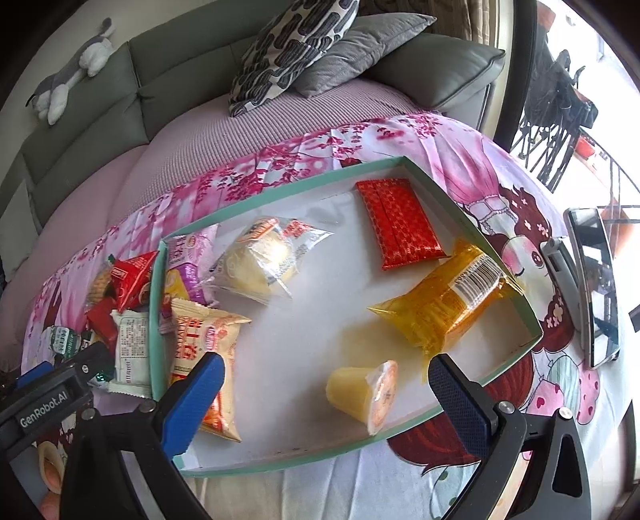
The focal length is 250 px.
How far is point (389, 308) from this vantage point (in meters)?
0.164

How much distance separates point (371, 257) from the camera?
21.2 cm

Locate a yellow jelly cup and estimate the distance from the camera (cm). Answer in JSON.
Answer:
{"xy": [362, 390], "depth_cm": 12.4}

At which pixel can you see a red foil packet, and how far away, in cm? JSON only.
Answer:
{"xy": [400, 222], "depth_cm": 21.4}

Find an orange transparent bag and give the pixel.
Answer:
(444, 308)

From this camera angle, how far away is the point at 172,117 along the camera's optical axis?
61.8cm

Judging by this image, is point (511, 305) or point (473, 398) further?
point (511, 305)

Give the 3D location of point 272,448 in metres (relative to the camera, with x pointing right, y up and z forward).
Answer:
(-0.037, -0.119, 0.143)

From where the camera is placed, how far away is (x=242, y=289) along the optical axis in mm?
168

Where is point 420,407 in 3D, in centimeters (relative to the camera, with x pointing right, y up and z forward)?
(6.7, -8.7, 14.6)

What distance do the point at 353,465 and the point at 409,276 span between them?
154 millimetres

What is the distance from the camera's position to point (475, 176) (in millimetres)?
256

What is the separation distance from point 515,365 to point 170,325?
0.292 metres

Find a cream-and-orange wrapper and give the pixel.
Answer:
(208, 348)

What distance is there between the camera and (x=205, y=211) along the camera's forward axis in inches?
11.03

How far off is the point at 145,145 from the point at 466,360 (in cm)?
109.4

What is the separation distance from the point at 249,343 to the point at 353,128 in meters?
0.349

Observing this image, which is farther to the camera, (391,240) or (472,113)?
(472,113)

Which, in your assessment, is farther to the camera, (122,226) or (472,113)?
(472,113)

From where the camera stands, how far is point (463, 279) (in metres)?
0.138

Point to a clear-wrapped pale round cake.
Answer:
(260,258)

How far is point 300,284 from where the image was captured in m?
0.208
